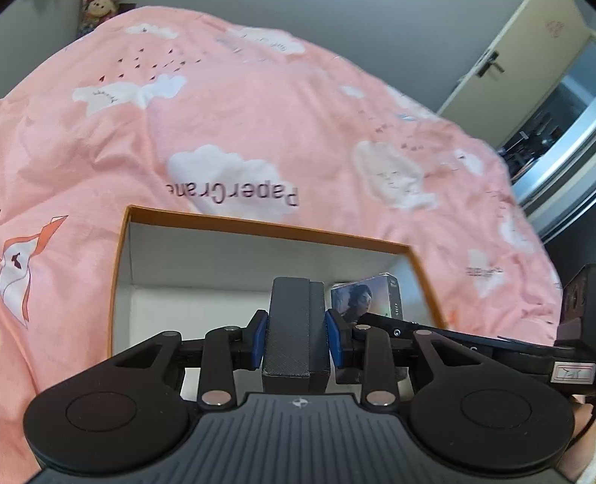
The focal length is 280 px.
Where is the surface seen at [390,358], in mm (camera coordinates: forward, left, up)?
(78, -28, -36)

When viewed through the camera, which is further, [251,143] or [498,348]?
[251,143]

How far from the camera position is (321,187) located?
1.227 feet

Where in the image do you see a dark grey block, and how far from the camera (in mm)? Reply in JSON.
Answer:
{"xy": [295, 325], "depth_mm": 129}

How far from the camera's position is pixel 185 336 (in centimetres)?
25.0

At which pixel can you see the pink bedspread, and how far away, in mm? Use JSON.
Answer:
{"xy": [261, 111], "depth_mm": 366}

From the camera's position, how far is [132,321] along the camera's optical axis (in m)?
0.231

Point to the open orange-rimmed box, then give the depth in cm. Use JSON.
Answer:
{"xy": [268, 229], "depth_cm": 23.6}

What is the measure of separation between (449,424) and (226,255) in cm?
22.9

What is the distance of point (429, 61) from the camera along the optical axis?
1.484m

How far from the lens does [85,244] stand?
0.232 meters

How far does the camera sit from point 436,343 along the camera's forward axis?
3.31 inches

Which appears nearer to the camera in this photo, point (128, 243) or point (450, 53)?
point (128, 243)

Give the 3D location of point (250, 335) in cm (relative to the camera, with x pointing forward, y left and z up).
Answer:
(10.6, 1.9, -3.7)

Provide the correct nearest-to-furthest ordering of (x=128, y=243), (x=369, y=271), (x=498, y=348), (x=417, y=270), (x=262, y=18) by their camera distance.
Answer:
(x=498, y=348) → (x=128, y=243) → (x=417, y=270) → (x=369, y=271) → (x=262, y=18)

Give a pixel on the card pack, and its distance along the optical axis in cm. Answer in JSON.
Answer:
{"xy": [364, 299], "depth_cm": 23.3}

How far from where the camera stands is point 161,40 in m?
0.517

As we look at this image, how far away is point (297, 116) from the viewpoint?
0.387 meters

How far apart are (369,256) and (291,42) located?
831 millimetres

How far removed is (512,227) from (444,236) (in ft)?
1.451

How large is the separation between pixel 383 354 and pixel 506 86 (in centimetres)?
240.2
